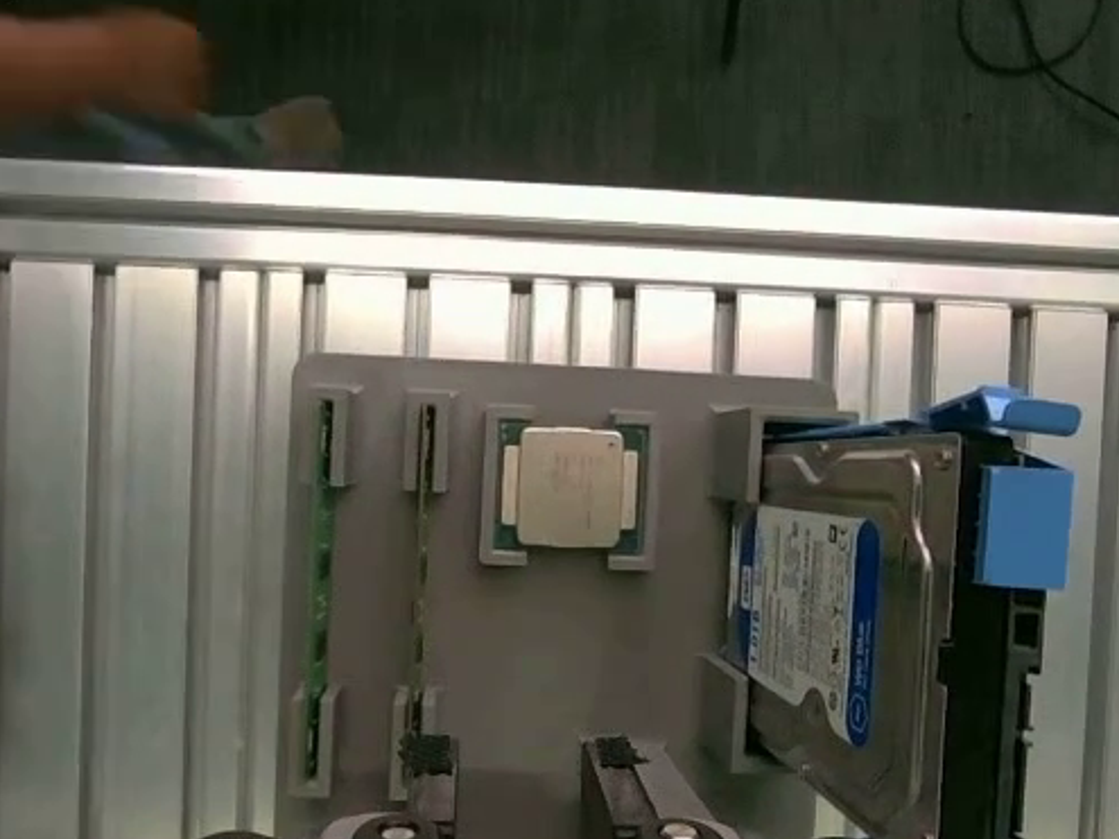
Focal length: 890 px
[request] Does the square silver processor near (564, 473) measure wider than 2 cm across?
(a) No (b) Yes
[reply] b
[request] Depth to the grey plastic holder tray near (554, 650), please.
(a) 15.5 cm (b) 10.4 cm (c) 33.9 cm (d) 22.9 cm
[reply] c
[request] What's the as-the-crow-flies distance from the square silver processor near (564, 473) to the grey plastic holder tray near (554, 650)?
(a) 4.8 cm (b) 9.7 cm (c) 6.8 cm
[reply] c
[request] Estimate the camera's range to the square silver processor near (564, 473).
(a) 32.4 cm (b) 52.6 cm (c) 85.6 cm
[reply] a
